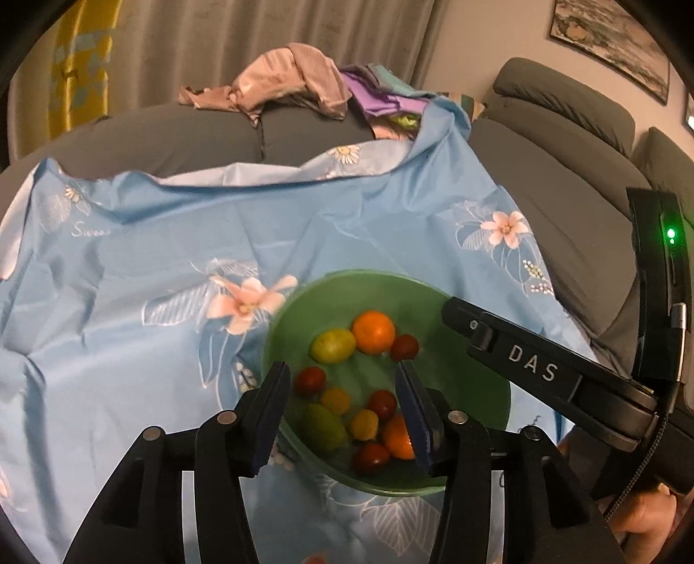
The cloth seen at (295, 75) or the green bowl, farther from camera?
The cloth
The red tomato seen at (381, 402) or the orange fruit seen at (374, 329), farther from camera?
The orange fruit
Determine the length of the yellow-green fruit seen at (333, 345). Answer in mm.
~46 mm
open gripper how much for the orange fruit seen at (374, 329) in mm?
~41 mm
